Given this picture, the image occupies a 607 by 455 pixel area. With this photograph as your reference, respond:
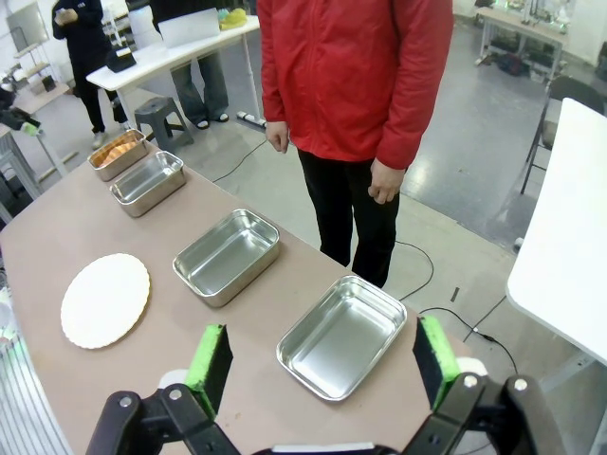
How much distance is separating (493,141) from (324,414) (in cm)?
248.3

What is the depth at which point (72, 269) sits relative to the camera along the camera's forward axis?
2.227 ft

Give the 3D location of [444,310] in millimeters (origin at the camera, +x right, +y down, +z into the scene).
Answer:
(638, 347, 1445)

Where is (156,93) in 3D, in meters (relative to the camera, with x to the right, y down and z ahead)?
(-1.614, -1.547, 3.294)

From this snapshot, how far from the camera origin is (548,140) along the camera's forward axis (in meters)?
1.580

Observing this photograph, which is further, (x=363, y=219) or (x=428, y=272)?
(x=428, y=272)

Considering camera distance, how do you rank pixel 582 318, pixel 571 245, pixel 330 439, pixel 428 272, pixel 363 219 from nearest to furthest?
pixel 330 439 < pixel 582 318 < pixel 571 245 < pixel 363 219 < pixel 428 272

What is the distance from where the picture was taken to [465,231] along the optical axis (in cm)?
172.5

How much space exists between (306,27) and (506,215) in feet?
5.554

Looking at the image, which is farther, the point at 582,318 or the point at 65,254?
the point at 65,254

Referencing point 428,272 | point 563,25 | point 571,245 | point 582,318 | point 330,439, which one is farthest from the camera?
point 563,25

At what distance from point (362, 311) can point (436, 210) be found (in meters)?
1.481

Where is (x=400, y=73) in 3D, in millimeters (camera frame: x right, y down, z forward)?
(187, -311, 594)

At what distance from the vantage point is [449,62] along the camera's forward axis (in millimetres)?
3328

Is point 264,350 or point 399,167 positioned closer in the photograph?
point 264,350

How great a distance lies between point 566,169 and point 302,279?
811mm

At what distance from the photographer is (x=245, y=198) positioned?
6.852 ft

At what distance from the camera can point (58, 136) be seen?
117.15 inches

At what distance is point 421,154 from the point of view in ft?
7.233

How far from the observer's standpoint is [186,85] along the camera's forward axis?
2342 millimetres

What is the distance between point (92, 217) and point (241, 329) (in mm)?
555

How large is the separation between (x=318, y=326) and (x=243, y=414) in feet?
0.598

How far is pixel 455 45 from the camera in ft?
12.222
